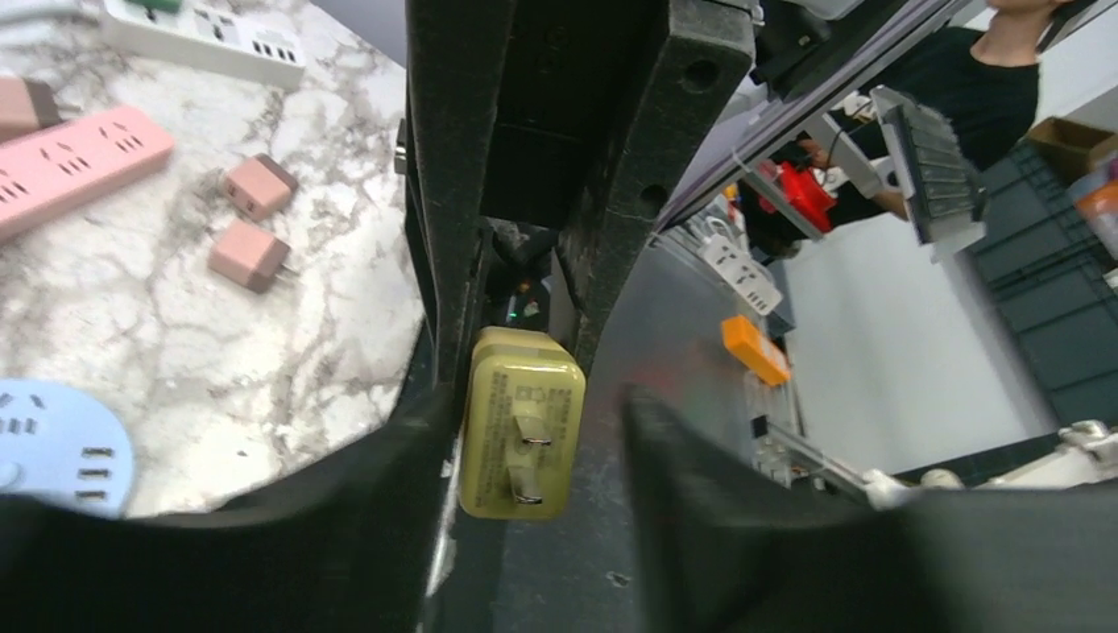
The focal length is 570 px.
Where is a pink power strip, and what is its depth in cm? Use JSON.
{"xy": [73, 165], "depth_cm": 38.2}
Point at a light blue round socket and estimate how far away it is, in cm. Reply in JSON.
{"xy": [53, 442], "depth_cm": 30.8}
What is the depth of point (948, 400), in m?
2.038
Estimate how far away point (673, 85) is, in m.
0.125
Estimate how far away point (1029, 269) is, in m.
2.021
